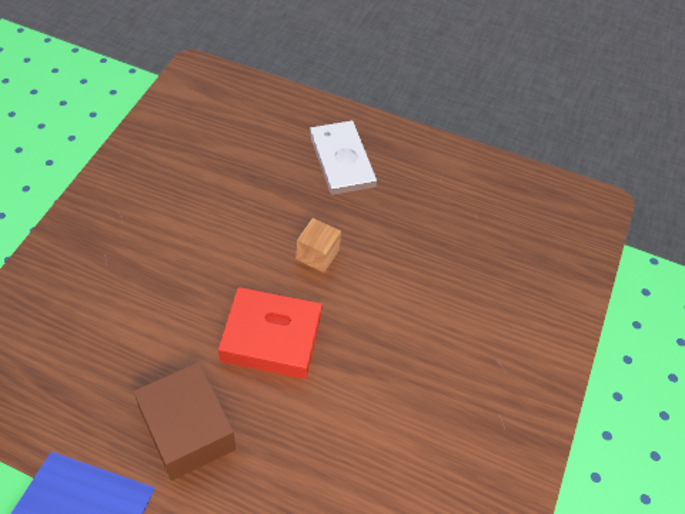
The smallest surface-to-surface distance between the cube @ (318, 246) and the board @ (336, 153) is 4.8 centimetres.
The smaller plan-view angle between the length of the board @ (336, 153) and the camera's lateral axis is 74°.
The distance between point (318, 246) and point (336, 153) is 11.8 centimetres.
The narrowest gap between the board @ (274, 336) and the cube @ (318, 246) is 4.0 centimetres.
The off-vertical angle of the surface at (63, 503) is 78°.
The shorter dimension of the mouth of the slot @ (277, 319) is 0.9 centimetres.
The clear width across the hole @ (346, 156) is 2.0 centimetres.
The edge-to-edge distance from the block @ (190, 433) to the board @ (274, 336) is 2.1 centimetres.
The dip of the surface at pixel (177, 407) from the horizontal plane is 0°.
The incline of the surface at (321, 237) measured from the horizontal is 0°.
